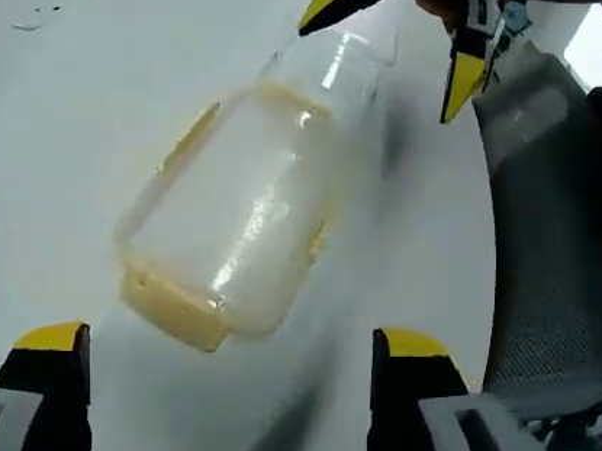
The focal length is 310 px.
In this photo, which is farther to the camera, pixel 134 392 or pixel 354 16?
pixel 354 16

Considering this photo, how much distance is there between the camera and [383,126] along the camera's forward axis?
0.283m

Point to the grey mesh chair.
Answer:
(566, 248)

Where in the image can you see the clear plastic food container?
(242, 209)

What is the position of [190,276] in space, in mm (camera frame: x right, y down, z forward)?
(-62, 30, 167)

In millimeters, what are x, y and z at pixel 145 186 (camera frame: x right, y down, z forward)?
(-100, -24, 180)

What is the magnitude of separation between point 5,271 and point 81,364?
123 millimetres

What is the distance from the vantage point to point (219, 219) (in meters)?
0.188

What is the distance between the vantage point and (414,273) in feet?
0.722

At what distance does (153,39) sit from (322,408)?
0.350 meters

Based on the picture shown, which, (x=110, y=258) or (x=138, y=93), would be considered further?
(x=138, y=93)

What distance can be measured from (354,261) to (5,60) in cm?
40.1

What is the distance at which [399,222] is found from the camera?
0.774 ft

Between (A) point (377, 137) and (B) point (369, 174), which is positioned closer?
(B) point (369, 174)

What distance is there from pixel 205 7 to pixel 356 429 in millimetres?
446

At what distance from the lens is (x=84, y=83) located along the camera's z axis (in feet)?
0.647

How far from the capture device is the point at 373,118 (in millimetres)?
285

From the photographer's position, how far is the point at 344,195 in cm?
22.8

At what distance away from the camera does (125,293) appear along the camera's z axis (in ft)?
0.486
